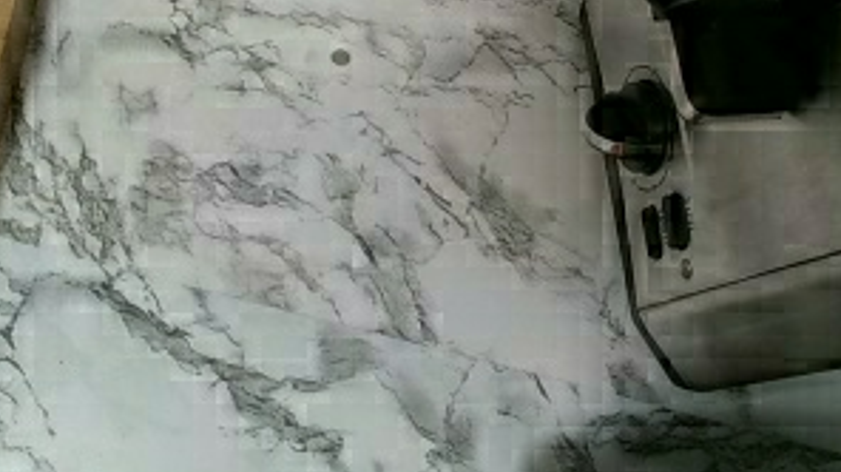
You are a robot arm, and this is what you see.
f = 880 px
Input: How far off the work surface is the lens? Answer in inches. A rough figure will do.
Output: 11 inches.
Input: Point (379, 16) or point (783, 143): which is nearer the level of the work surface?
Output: Point (379, 16).
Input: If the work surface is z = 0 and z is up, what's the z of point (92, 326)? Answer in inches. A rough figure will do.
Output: 0 inches.
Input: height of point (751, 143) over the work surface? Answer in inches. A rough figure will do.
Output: 4 inches.
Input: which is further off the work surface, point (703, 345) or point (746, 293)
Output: Point (746, 293).
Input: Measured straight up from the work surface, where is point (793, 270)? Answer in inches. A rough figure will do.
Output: 4 inches.
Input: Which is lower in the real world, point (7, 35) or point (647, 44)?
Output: Point (7, 35).
